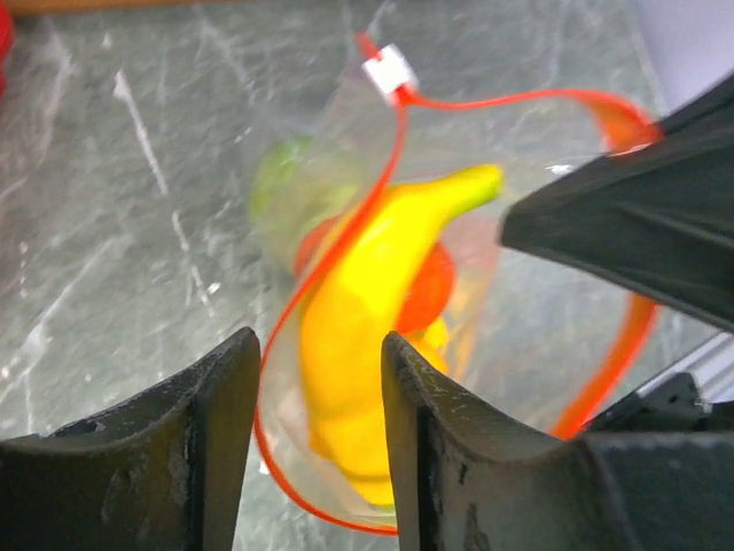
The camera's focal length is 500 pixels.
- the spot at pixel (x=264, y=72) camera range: 407 mm
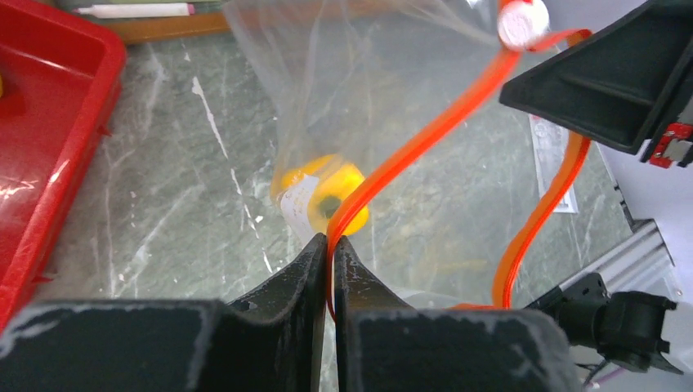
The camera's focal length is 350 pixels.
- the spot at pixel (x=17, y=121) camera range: 329 mm
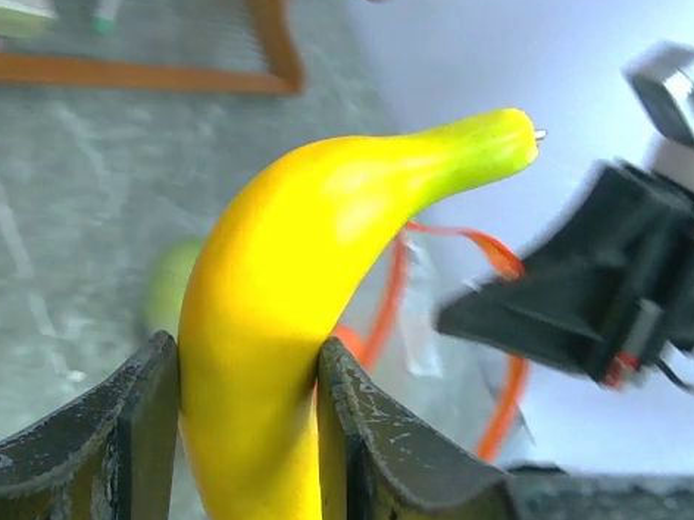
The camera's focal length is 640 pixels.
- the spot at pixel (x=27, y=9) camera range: 415 mm
